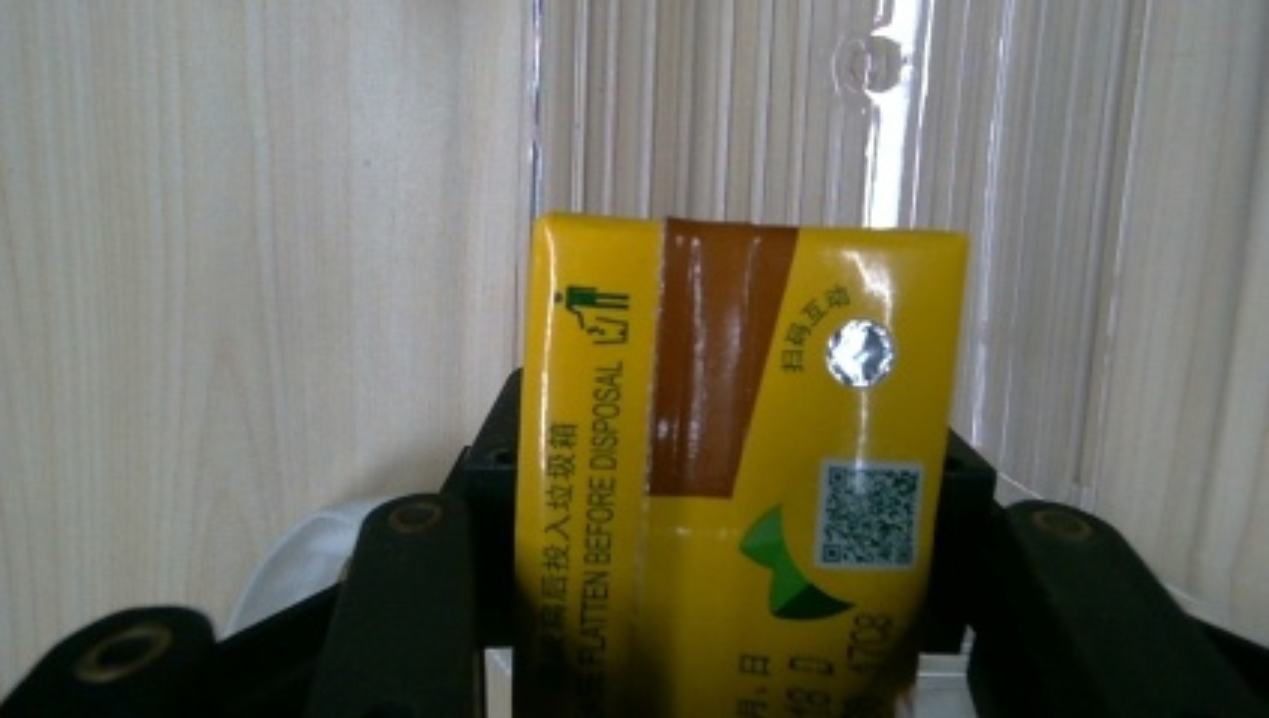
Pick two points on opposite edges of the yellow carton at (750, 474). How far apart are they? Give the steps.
True span: about 4.4 cm
Opposite edges: (522, 465), (937, 483)
Span in pixels = sqrt((937 - 522)^2 + (483 - 465)^2) = 415 px
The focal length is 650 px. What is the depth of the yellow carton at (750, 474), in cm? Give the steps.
Distance from the camera = focal length * true span / span in pixels = 650 * 4.4 / 415 = 6.9 cm
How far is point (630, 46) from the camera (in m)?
0.17
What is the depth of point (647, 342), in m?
0.07
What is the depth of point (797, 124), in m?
0.17
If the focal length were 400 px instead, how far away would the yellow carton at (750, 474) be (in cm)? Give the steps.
Distance from the camera = focal length * true span / span in pixels = 400 * 4.4 / 415 = 4.2 cm
